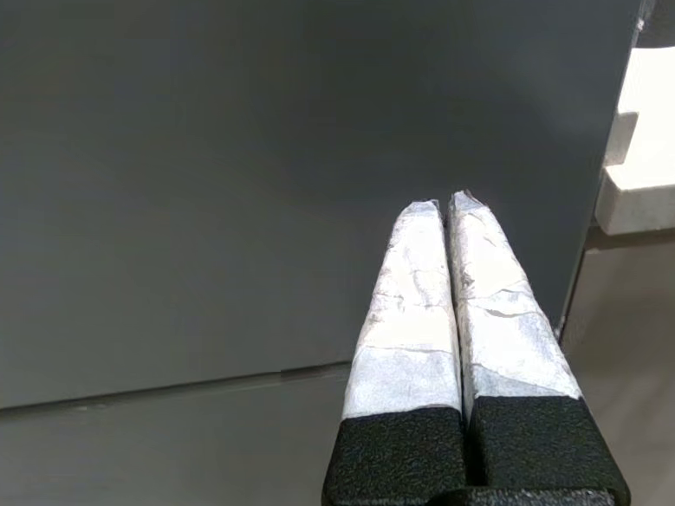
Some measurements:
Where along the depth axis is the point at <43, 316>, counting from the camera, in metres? 0.287 metres
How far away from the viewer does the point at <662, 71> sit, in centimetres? 40.5 centimetres
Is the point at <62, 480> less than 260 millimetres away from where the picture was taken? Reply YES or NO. NO
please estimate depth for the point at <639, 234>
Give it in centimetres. 37.2 centimetres
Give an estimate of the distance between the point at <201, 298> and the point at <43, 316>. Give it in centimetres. 7.5 centimetres
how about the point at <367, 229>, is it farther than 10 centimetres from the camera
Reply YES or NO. YES
